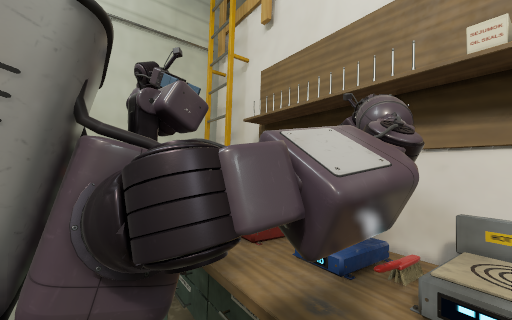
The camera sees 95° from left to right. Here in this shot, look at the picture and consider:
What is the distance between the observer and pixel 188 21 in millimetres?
2394

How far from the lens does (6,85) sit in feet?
0.722

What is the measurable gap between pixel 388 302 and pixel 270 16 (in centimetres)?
190.7

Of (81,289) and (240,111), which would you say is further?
(240,111)

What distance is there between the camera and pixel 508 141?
30.26 inches

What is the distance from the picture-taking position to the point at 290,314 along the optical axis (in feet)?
1.845

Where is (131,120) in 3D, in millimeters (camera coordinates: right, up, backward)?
(-217, 69, -409)

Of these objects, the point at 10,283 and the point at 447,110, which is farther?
the point at 447,110

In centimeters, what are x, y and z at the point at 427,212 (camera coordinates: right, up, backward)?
(69.3, -21.2, -95.1)

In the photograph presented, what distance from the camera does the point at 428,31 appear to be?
0.969 metres

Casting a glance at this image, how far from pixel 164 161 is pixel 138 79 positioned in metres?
0.714

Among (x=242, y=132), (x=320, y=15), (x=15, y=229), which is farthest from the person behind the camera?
(x=242, y=132)

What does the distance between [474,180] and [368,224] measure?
34.42 inches

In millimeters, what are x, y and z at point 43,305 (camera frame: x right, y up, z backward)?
(-212, -145, -235)

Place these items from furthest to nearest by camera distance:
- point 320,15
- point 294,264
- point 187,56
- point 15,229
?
point 187,56 > point 320,15 > point 294,264 > point 15,229

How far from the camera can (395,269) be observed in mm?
772

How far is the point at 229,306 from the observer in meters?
0.823

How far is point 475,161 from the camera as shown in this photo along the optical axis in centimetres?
84.2

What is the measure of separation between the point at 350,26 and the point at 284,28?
60.4 centimetres

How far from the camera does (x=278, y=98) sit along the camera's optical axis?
67.66 inches

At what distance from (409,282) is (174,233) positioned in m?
0.854

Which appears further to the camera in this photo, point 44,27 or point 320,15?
point 320,15

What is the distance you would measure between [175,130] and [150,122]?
0.154 ft
